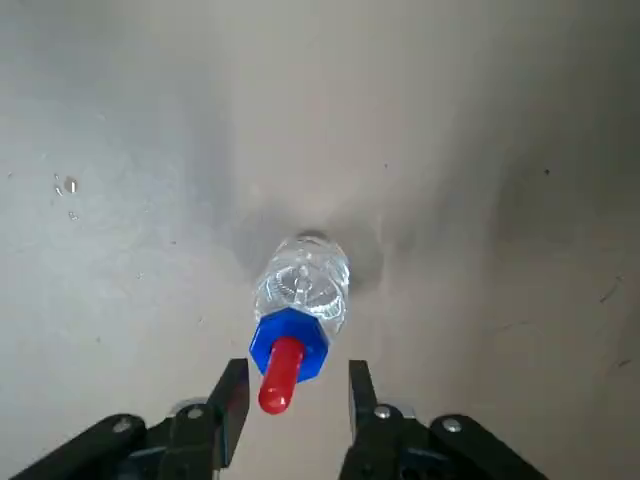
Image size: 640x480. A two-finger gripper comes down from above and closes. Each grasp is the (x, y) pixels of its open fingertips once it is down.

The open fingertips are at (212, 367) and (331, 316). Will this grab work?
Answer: Yes

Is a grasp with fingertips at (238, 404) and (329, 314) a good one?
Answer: Yes

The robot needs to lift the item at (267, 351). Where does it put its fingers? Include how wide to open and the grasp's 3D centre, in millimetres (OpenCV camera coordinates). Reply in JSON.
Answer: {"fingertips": [[222, 344], [337, 344]], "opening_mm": 52, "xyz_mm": [-19, 46, 174]}

